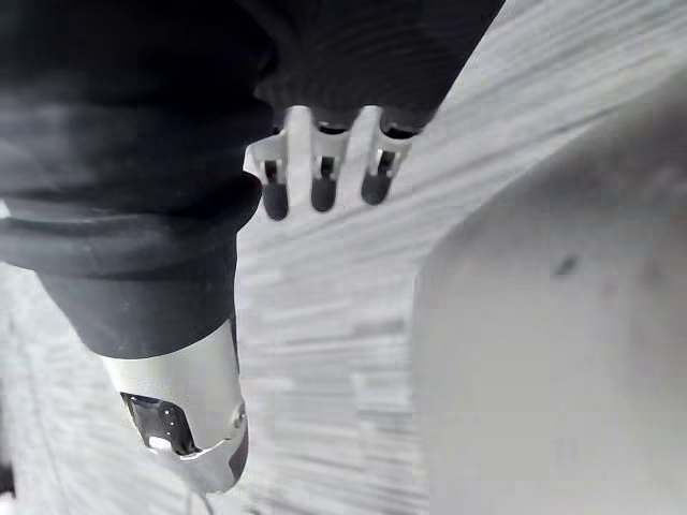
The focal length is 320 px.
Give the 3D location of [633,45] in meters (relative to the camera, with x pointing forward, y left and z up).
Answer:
(0.471, -0.447, 0.330)

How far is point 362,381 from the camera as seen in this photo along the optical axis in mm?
770

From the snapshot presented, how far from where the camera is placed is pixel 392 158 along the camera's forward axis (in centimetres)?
15.1

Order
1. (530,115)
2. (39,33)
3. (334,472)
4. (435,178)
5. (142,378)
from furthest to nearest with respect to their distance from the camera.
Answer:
1. (334,472)
2. (435,178)
3. (530,115)
4. (142,378)
5. (39,33)

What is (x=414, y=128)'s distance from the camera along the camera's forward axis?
100 millimetres

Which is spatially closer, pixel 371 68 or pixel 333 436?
pixel 371 68

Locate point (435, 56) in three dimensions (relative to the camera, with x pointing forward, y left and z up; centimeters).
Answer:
(7.1, -2.2, 4.6)

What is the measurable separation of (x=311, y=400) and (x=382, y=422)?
0.212 m

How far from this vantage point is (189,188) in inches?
1.96

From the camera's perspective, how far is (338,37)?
0.062m

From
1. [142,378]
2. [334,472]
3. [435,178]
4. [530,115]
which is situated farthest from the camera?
[334,472]

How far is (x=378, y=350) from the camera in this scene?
29.22 inches

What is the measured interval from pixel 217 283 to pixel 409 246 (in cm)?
65.9

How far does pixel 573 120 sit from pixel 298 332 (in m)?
0.736

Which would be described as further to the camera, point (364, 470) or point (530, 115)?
point (364, 470)

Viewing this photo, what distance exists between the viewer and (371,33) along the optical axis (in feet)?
0.204

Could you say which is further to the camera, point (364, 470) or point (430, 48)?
point (364, 470)

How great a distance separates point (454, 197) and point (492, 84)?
21.0 centimetres

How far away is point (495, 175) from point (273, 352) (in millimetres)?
725

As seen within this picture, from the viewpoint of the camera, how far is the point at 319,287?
0.846m

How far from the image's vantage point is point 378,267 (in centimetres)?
74.2

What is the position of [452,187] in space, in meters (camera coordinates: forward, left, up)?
(0.636, -0.231, 0.157)

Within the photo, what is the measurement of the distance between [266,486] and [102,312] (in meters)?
1.131
